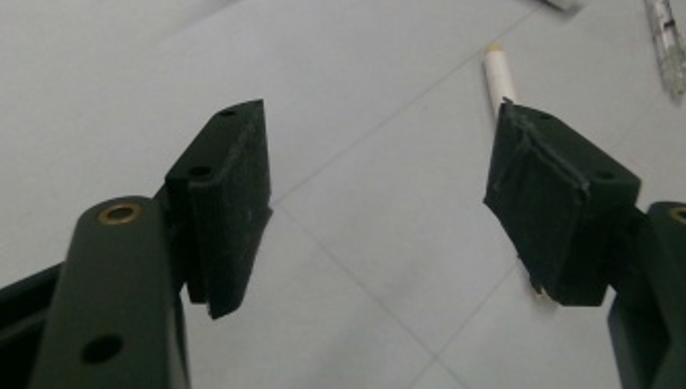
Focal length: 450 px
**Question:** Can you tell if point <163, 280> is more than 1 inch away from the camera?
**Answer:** yep

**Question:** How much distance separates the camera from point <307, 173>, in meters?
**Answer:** 0.207 meters

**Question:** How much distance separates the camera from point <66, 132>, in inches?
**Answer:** 8.6 inches

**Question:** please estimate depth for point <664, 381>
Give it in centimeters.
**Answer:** 6.1 centimeters

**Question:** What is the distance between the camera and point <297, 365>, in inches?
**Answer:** 6.3 inches

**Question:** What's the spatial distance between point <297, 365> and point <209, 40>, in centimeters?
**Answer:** 19.0 centimeters

